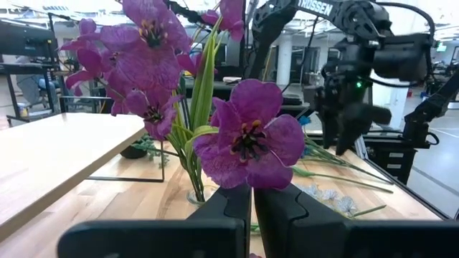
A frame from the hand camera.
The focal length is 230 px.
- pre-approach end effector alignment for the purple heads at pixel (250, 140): 0.1 inches to the left, then 1.0 inches up
